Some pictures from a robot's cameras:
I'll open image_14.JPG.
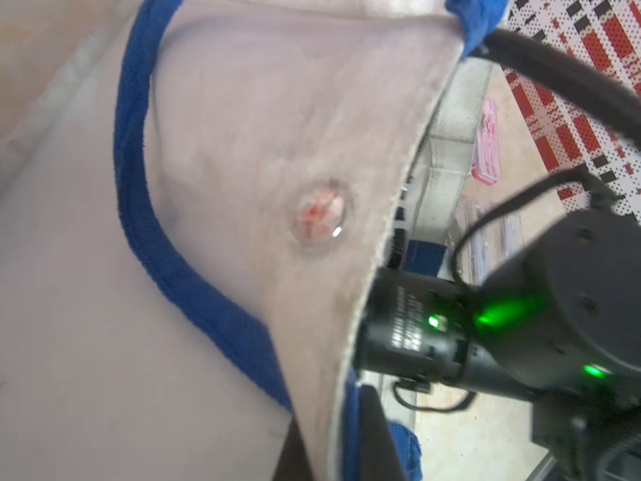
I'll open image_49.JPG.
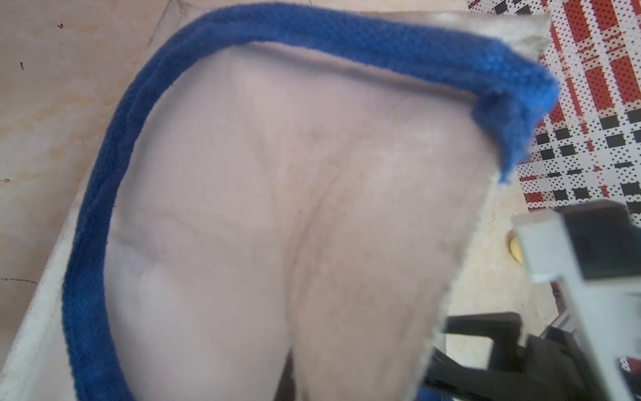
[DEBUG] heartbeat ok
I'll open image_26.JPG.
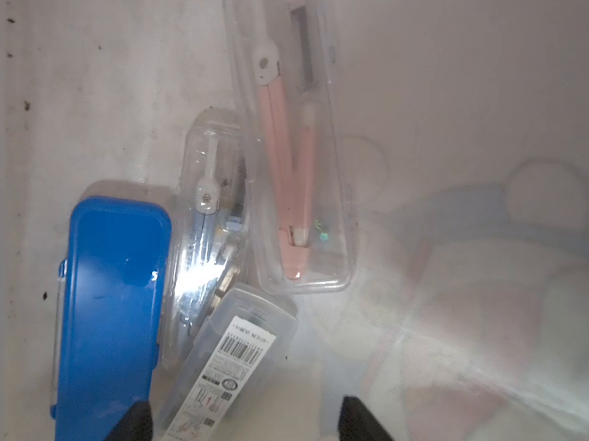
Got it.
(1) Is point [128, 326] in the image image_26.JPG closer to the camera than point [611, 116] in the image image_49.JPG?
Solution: yes
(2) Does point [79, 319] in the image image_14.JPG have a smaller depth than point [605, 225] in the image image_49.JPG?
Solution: no
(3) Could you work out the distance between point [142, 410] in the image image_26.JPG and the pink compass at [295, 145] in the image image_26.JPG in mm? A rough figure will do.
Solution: around 124 millimeters
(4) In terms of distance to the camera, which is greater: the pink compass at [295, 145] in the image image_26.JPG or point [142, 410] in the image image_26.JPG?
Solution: the pink compass at [295, 145] in the image image_26.JPG
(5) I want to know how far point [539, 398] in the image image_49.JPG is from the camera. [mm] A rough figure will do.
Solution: around 143 millimeters
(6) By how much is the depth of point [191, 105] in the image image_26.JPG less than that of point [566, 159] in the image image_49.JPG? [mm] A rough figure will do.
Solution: 412 millimeters
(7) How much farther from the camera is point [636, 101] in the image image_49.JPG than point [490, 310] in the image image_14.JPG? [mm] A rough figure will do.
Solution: 314 millimeters
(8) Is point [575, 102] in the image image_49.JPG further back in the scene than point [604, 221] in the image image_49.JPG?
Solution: yes
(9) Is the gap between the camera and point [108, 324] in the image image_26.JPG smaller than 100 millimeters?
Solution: no
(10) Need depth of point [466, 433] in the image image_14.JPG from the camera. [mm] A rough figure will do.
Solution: around 406 millimeters
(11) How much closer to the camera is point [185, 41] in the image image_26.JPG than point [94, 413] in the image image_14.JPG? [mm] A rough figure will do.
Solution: 112 millimeters
